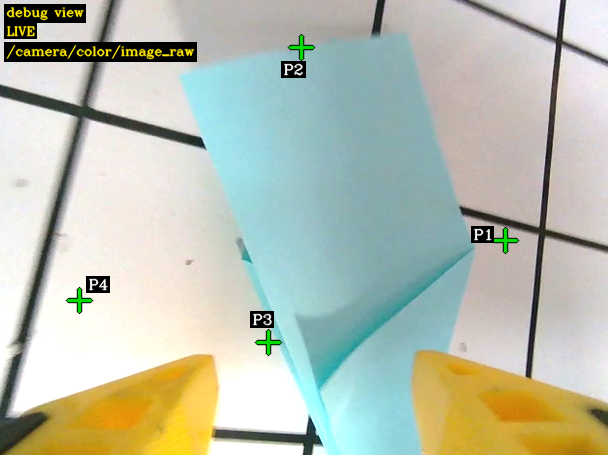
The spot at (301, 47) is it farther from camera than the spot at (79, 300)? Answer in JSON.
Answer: {"result": true}
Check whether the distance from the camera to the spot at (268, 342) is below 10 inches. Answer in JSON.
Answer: {"result": true}
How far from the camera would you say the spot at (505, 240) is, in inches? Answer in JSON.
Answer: {"result_in": 6.8}
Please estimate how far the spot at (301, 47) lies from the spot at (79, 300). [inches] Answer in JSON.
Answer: {"result_in": 4.9}
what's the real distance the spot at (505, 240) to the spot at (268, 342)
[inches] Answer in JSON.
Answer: {"result_in": 4.6}
